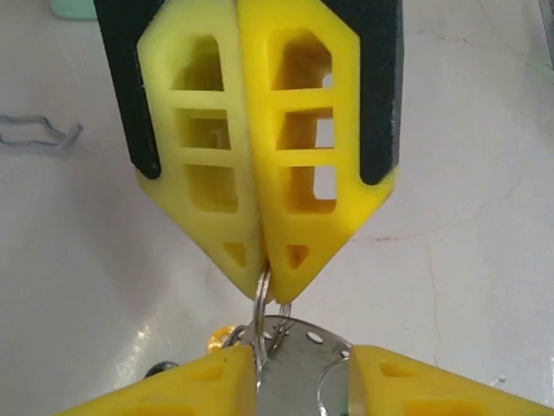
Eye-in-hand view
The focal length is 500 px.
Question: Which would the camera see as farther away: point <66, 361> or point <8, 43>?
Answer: point <8, 43>

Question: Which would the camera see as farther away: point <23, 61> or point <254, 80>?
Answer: point <23, 61>

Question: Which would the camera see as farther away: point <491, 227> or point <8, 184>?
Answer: point <8, 184>

